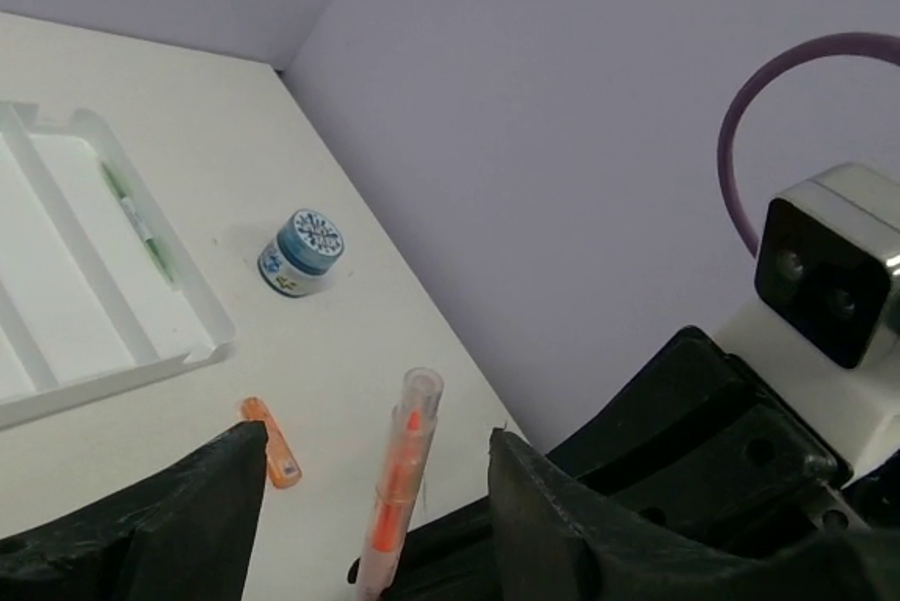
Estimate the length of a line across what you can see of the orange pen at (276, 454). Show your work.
True size ≈ 8.5 cm
Opposite edges: (252, 398), (290, 486)
Size in pixels = √((290 - 252)² + (486 - 398)²) = 96 px
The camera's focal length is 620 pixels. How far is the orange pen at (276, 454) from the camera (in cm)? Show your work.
Distance = focal length × true size / size in pixels = 620 × 8.5 / 96 = 54.9 cm
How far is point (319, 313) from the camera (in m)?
0.676
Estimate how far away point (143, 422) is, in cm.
47.3
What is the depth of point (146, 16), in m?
0.707
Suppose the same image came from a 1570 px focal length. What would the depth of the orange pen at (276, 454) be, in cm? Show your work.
Distance = focal length × true size / size in pixels = 1570 × 8.5 / 96 = 139.0 cm
